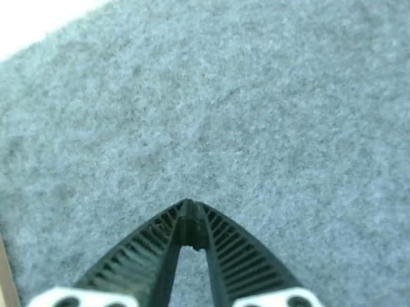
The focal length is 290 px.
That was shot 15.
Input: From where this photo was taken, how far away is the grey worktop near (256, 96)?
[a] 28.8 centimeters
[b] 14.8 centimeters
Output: b
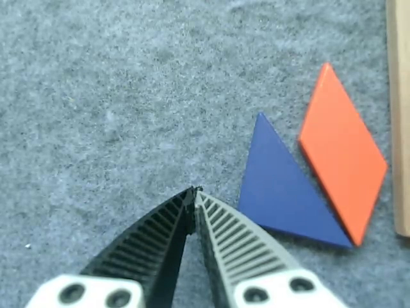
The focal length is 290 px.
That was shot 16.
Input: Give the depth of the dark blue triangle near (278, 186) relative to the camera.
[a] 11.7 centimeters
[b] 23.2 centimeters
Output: a
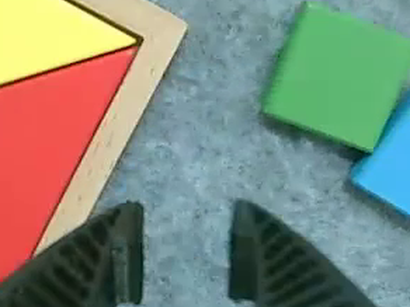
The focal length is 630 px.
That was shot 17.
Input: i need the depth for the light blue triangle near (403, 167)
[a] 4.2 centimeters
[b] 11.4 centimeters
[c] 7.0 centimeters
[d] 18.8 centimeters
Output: d
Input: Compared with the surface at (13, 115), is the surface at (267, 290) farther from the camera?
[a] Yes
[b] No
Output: b
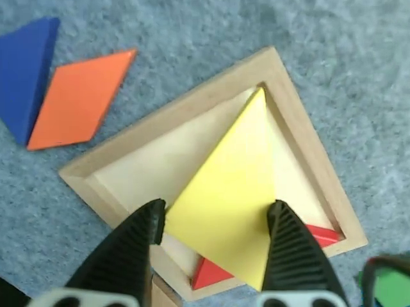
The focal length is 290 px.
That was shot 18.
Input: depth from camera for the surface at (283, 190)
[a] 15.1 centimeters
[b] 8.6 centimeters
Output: a
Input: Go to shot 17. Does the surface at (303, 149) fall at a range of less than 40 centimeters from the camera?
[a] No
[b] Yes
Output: b
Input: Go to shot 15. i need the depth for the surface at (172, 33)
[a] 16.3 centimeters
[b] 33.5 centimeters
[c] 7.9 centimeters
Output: a
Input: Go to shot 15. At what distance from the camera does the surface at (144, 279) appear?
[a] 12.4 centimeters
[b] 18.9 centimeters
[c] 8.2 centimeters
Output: c
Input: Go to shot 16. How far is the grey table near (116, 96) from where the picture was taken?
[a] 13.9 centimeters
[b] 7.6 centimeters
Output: a
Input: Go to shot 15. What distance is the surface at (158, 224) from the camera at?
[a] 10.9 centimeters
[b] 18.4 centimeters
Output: a
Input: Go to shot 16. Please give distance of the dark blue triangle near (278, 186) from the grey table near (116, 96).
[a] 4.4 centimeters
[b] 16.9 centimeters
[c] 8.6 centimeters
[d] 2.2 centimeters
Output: c
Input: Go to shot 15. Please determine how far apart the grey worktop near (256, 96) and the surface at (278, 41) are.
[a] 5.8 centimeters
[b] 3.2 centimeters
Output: b
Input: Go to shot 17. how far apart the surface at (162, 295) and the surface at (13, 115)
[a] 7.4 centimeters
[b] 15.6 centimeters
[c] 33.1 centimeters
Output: a
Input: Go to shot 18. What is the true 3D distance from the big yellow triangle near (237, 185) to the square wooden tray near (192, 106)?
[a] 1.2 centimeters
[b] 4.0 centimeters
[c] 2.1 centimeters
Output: b
